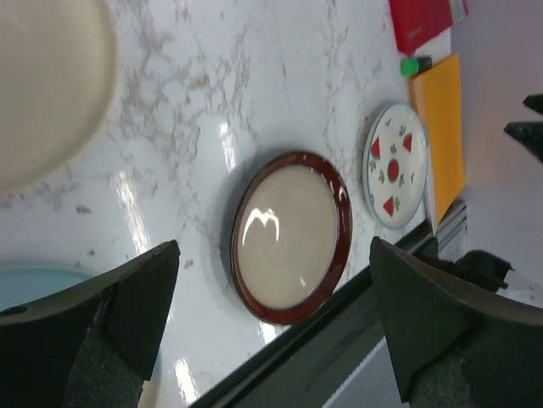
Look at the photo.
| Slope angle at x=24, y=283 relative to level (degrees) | 1° |
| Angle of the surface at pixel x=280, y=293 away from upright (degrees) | 69° |
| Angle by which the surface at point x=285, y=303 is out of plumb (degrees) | 67° |
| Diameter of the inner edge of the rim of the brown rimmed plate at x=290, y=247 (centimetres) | 18.7 centimetres |
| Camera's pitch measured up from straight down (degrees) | 43° |
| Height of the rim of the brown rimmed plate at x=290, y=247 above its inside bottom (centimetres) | 1.9 centimetres |
